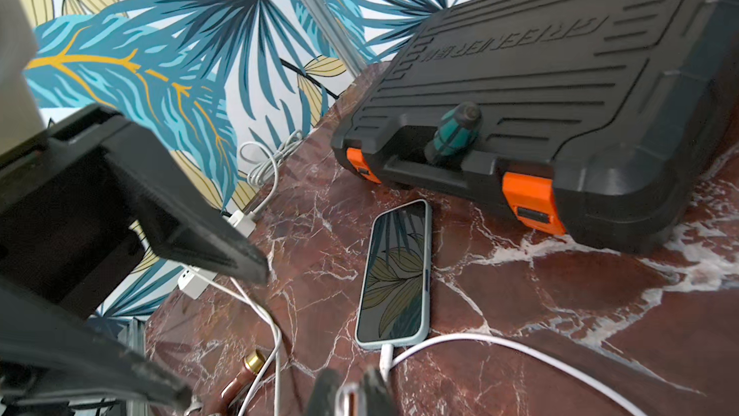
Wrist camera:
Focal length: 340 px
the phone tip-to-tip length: 14.7 cm
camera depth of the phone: 34.4 cm
